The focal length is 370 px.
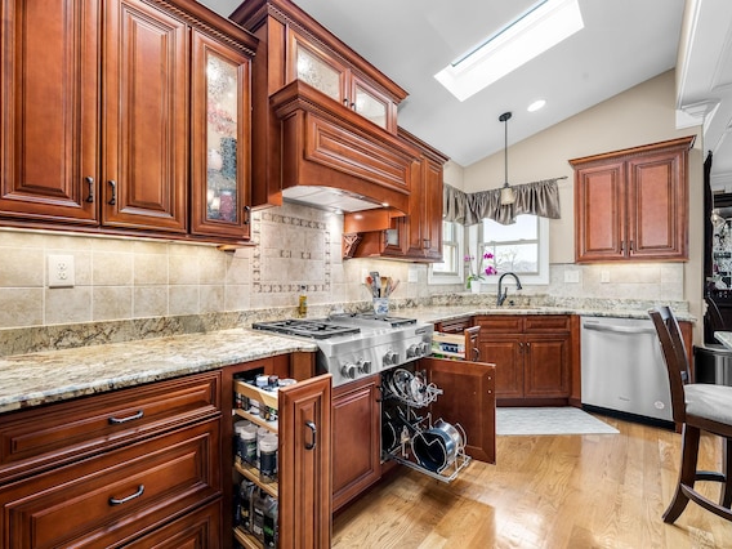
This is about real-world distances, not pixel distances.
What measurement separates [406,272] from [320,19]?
7.01 ft

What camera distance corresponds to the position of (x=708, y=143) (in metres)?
3.56

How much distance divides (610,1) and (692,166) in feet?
5.40

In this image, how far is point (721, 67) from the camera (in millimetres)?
2583

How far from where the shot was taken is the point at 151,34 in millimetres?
1468

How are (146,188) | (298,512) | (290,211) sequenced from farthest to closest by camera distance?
(290,211), (146,188), (298,512)

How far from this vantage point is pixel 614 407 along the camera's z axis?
10.7 feet

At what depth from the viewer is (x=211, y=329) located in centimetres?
194

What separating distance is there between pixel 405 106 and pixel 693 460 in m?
2.89

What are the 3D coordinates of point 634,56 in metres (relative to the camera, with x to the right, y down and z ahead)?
(2.25, -1.84, 3.20)

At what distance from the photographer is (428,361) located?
2241mm

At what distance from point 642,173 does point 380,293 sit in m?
2.61

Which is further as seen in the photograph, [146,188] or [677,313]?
[677,313]

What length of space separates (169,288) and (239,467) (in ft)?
2.98

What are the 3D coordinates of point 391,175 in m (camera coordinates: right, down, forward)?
(0.15, -0.62, 2.33)

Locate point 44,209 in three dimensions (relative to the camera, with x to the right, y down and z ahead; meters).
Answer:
(-1.07, -0.22, 1.19)

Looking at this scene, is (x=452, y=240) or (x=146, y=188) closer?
(x=146, y=188)

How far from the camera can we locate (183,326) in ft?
5.97

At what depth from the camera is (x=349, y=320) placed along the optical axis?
8.24 ft

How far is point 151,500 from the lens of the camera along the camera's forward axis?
1179 mm

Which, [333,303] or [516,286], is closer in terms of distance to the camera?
[333,303]

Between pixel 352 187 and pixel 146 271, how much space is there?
1.13 metres

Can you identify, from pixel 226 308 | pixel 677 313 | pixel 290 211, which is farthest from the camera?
pixel 677 313
